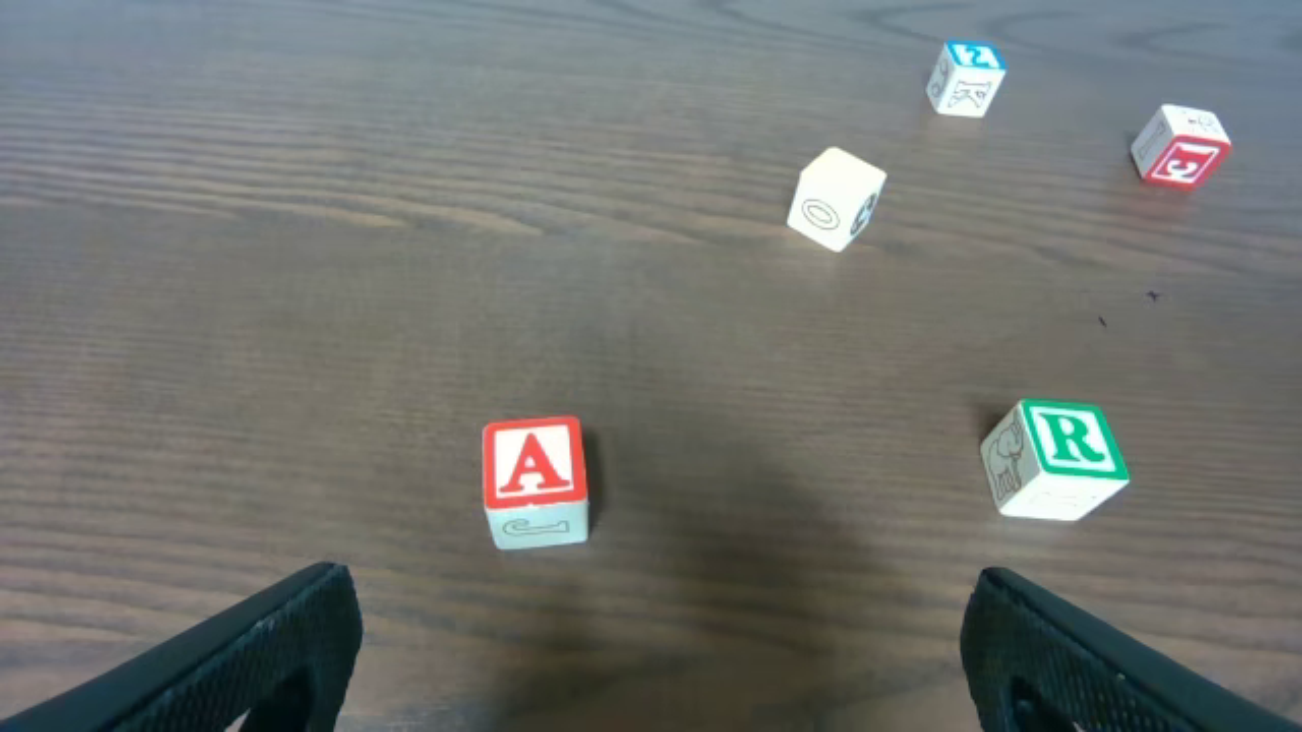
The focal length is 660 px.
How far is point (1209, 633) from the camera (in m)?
0.213
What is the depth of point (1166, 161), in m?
0.356
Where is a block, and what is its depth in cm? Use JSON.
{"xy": [1050, 456], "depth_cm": 21.3}
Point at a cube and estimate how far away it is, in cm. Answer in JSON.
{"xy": [839, 190], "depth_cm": 29.0}
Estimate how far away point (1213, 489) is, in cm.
24.7
